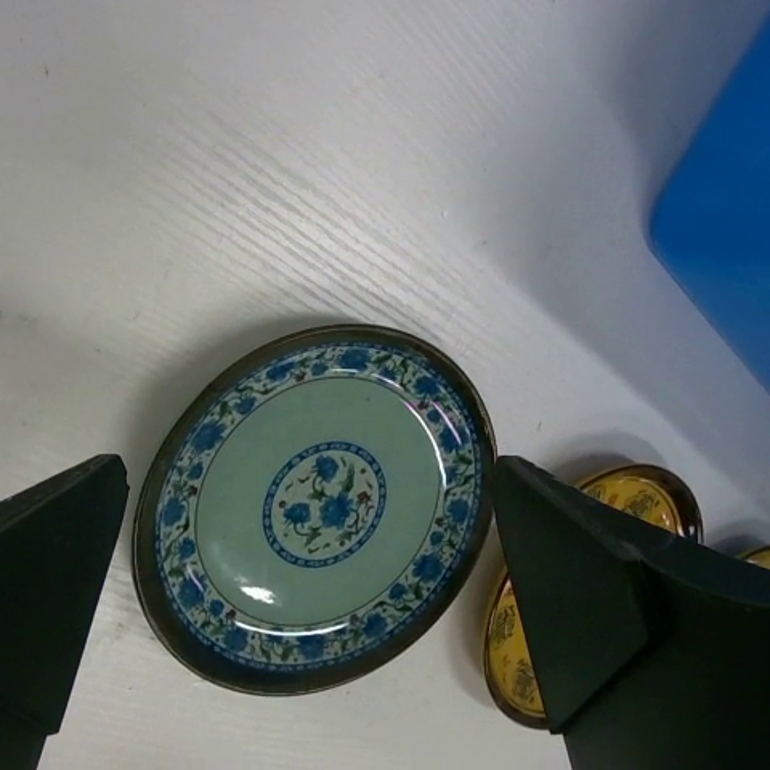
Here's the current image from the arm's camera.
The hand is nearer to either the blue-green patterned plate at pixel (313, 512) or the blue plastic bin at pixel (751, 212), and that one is the blue-green patterned plate.
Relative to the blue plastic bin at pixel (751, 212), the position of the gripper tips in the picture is lower.
